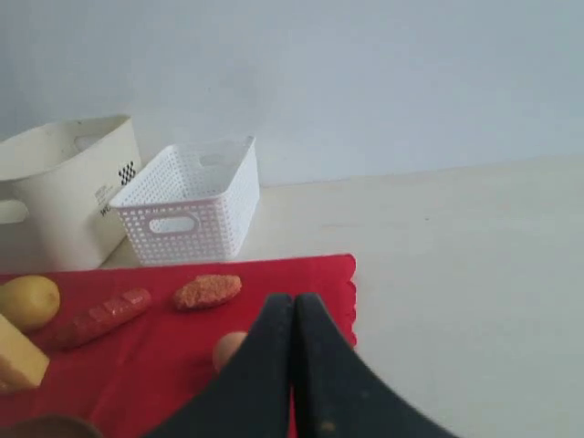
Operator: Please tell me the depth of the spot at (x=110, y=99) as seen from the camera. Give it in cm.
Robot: Looks like 69.1cm.
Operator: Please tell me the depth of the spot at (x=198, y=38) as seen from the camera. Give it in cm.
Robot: Looks like 62.9cm.
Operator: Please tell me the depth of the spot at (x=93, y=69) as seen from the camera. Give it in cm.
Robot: Looks like 67.2cm.
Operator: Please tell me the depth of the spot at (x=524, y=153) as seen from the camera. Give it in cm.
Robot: Looks like 65.1cm.
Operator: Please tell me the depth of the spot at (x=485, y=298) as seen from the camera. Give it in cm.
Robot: Looks like 42.1cm.
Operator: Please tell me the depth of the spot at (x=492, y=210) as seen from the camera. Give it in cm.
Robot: Looks like 55.7cm.
